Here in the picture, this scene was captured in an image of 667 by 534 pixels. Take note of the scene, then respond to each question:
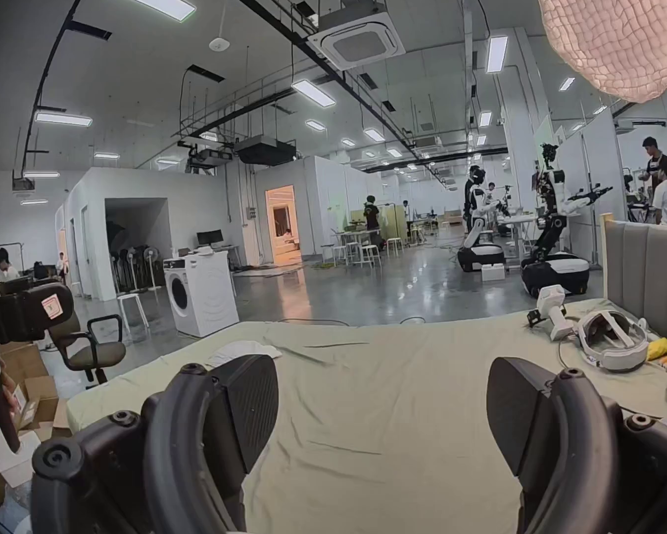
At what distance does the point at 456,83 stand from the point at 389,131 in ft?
8.144

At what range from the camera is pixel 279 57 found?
5266 mm

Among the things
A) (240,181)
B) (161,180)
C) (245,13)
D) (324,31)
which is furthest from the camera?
(240,181)

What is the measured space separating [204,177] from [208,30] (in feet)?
14.148

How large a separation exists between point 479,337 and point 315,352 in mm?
643

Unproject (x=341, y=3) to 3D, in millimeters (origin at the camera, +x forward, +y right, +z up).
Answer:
(3677, -120, 4839)

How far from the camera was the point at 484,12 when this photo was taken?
3490 millimetres

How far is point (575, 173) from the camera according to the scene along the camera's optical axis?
260.9 centimetres

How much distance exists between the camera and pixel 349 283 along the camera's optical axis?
4.669m

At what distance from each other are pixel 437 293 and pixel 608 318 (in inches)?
107.16

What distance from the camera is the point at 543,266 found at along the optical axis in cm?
215.0

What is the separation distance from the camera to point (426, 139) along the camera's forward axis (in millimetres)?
7222

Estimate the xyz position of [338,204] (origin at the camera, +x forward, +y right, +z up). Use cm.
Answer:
(784.2, 11.2, 176.4)

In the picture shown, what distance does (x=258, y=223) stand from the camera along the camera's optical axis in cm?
835.1

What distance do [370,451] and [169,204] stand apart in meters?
7.932

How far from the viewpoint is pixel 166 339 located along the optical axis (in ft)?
9.317

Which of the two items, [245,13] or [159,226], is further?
[159,226]

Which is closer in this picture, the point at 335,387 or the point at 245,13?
the point at 335,387

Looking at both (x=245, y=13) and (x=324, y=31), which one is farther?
(x=245, y=13)

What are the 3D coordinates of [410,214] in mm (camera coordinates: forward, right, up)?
(7370, 2104, 1419)

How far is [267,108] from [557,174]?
7634 millimetres

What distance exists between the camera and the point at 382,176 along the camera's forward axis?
7.624 meters

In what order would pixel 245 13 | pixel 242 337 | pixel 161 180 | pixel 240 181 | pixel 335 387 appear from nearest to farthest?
pixel 335 387, pixel 242 337, pixel 245 13, pixel 161 180, pixel 240 181
